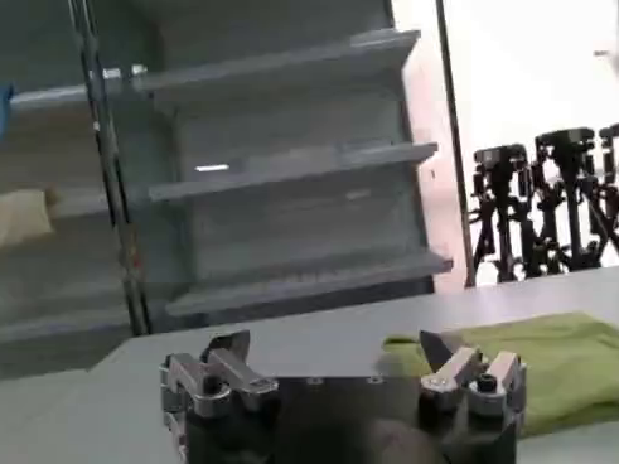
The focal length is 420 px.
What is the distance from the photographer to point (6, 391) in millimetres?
609

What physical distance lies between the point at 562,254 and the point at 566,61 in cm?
95.7

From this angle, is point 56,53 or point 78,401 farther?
point 56,53

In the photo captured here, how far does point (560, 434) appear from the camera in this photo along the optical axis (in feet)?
1.080

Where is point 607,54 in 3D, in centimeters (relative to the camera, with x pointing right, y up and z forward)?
(131.4, 78.2, 182.5)

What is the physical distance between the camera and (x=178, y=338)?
73.3 cm

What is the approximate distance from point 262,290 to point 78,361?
0.876 metres

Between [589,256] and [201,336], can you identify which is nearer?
[201,336]

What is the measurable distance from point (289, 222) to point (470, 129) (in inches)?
35.67

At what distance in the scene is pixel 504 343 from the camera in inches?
19.31

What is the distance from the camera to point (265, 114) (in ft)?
5.303

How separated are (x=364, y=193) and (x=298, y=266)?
385mm

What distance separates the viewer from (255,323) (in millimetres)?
752

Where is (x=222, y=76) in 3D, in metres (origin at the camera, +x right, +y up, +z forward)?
(-0.261, 0.466, 1.251)

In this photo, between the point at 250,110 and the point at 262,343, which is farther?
the point at 250,110

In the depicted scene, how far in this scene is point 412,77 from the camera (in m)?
1.640

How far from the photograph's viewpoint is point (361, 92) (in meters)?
1.614
